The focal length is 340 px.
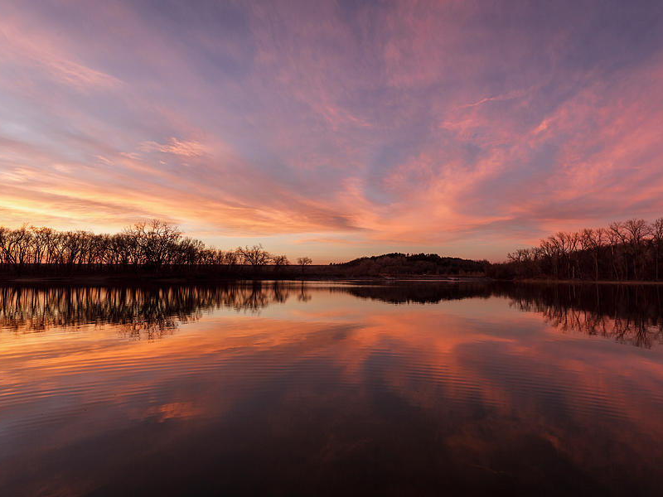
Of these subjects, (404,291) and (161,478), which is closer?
(161,478)

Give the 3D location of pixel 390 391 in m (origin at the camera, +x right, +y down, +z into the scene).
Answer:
(1.53, 3.72, 8.80)

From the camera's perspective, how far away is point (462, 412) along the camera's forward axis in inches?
291

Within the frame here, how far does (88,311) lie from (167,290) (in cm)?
3157

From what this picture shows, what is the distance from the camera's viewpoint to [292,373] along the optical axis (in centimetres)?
1048

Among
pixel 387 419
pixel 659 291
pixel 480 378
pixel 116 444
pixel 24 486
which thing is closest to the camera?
pixel 24 486

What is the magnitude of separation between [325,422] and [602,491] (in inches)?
177

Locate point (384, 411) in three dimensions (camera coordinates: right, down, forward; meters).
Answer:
(1.18, 3.61, 7.50)

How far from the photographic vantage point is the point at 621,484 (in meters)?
4.90

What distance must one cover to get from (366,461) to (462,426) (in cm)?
240

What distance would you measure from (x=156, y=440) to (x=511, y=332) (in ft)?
57.5

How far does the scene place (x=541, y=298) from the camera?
41.9m

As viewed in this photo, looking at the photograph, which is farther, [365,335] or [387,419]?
[365,335]

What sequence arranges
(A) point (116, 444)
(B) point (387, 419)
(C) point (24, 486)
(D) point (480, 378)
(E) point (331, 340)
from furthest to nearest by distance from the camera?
(E) point (331, 340) → (D) point (480, 378) → (B) point (387, 419) → (A) point (116, 444) → (C) point (24, 486)

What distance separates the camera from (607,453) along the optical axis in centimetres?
579

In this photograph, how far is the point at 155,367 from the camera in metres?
10.9

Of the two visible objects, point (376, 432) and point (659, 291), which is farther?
point (659, 291)

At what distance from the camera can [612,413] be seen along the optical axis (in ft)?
24.5

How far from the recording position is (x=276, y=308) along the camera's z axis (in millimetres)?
30659

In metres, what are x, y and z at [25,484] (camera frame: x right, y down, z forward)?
(-4.33, 3.35, 4.87)

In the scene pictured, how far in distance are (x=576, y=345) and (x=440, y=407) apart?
10671 millimetres

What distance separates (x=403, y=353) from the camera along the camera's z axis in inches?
512

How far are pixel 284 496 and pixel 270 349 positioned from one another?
9218 mm
